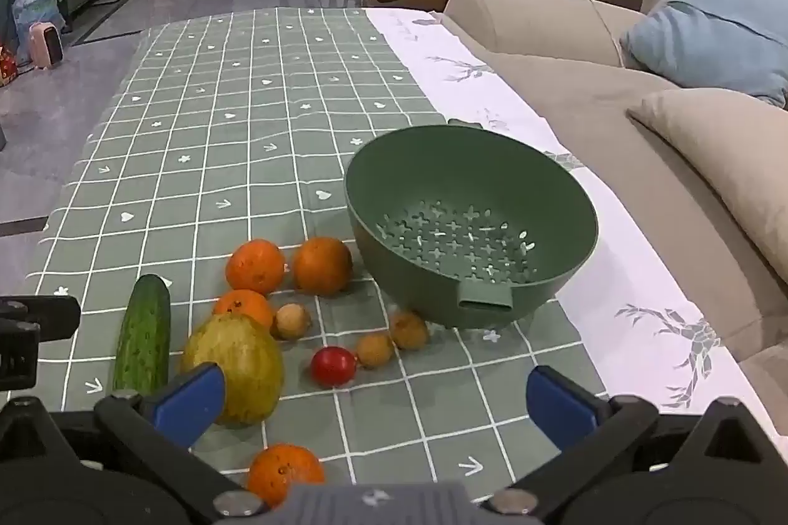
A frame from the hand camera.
<question>If a ripple spread out evenly in all directions from the camera, which object would it pass first, the cucumber or the green colander?</question>
<answer>the cucumber</answer>
<question>With a depth crop keeping only points farther than some threshold, which of the large yellow-green round fruit at (232, 342) or the green colander could be kept while the other is removed?</question>
<answer>the green colander</answer>
<question>With only leftward moves allowed in the camera's view, which of the cucumber or the red tomato at (333, 364) should be moved to close the gap between them?</question>
<answer>the red tomato</answer>
<question>To push the cucumber off the nearer of the photo's left and right edges, which side of it do I poke, right or left?</question>
<answer>right</answer>
<question>In a swap of the red tomato at (333, 364) and the green colander, is the red tomato at (333, 364)'s trip across the image toward the left or right?</question>
<answer>right</answer>
<question>If the green colander were stacked directly on top of the large yellow-green round fruit at (232, 342), which way would the green colander have to shift sideways in the image: left or right?</question>
<answer>left</answer>
